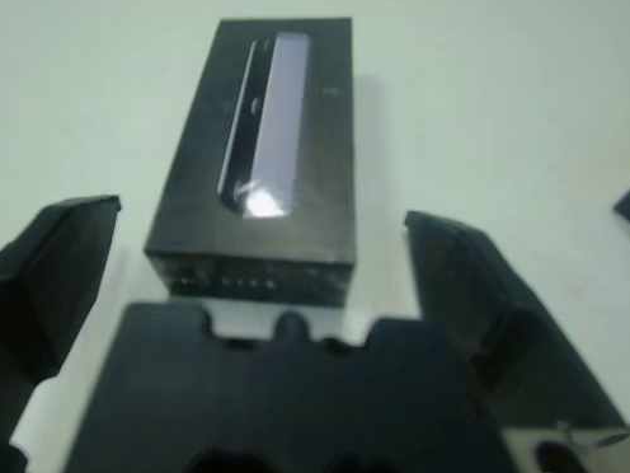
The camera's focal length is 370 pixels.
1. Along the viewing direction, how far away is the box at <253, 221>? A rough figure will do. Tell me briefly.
The camera sees the box at <253, 221> at a depth of 95 millimetres.
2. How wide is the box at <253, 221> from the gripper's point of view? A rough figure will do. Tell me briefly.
For the box at <253, 221>, the width is 50 millimetres.
